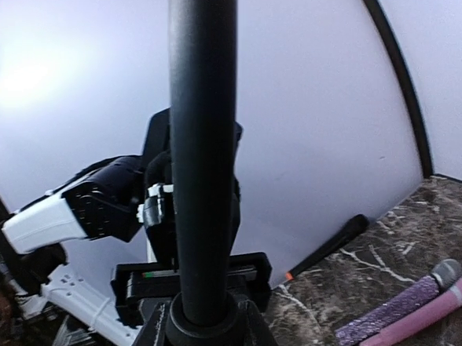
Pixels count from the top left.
Which is closest to the pincers, the purple glitter microphone or the thin black pole at (203, 35)?
The thin black pole.
